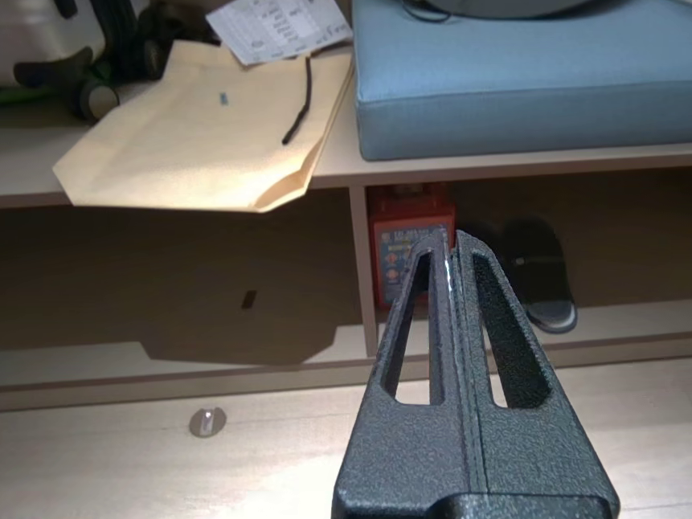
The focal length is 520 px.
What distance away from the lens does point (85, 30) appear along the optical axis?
28.85 inches

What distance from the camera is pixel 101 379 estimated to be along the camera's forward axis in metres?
0.90

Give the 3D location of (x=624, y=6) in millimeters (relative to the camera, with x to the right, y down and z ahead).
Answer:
(400, -366, 722)

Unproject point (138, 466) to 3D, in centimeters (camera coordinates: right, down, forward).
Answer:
(-32.2, 32.5, 85.2)

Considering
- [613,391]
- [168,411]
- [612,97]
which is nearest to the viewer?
[612,97]

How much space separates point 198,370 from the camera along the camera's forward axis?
0.89m

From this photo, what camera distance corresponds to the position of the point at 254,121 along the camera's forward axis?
0.74 metres

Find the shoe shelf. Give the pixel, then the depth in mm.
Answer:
(691, 315), 854 mm

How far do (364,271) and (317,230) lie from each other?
38.9 centimetres

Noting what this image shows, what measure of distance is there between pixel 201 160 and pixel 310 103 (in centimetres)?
19.3

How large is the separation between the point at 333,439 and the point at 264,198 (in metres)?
0.44

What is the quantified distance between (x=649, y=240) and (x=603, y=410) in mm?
378

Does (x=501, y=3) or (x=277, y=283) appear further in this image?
(x=277, y=283)

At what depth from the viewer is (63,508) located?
2.686ft

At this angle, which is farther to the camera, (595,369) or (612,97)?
(595,369)

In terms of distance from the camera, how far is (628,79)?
0.59 meters

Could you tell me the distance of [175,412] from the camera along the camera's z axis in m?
0.92

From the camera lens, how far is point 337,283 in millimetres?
998
